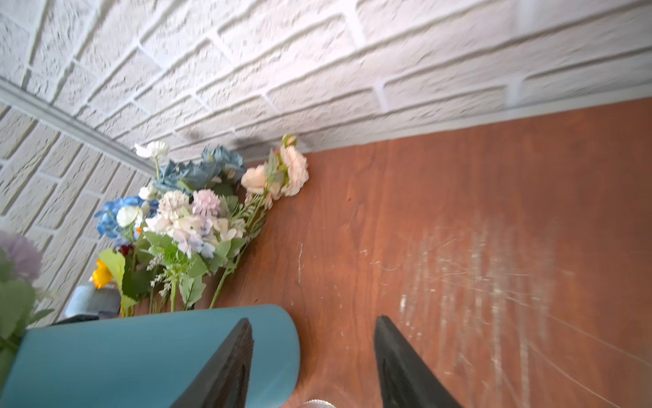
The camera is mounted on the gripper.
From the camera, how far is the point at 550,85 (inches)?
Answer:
The depth is 9.6 inches.
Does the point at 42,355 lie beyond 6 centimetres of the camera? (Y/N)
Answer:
Y
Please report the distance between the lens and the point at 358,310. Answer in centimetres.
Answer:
About 25.7 centimetres.
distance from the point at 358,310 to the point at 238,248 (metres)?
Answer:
About 0.191 metres apart.
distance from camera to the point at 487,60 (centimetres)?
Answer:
The camera is 24.2 centimetres from the point at 487,60.
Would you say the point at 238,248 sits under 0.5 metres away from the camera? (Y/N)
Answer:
Y
